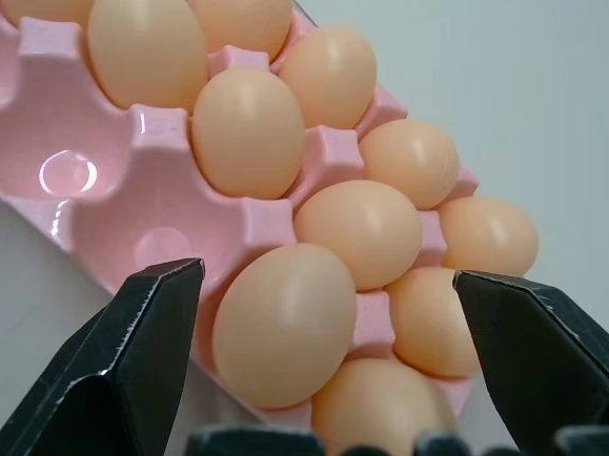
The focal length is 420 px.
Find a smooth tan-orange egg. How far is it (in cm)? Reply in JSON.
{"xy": [247, 131], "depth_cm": 13.1}
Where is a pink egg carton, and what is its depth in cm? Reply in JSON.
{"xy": [105, 178], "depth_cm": 14.0}
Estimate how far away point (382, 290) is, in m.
0.146
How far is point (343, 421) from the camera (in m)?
0.120
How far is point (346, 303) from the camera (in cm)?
11.6
